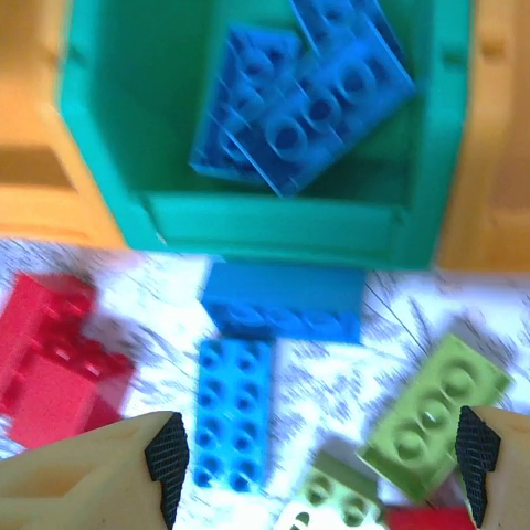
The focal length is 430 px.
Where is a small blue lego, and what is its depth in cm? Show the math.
Position in the image: (347, 91)
Opposite edges: (255, 165), (390, 51)
Span in pixels = sqrt((390 - 255)^2 + (165 - 51)^2) = 177 px
Physical span ≈ 6.3 cm
Depth = focal length * physical span / span in pixels = 430 * 6.3 / 177 = 15.3 cm
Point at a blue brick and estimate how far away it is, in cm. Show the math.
Position in the image: (233, 367)
Opposite edges: (229, 489), (235, 340)
Span in pixels = sqrt((235 - 229)^2 + (489 - 340)^2) = 149 px
Physical span ≈ 6.0 cm
Depth = focal length * physical span / span in pixels = 430 * 6.0 / 149 = 17.3 cm
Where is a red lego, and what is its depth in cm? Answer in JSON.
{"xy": [38, 374], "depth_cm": 18.0}
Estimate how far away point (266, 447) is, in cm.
19.5
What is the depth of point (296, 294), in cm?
16.3
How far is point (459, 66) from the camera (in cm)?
11.4
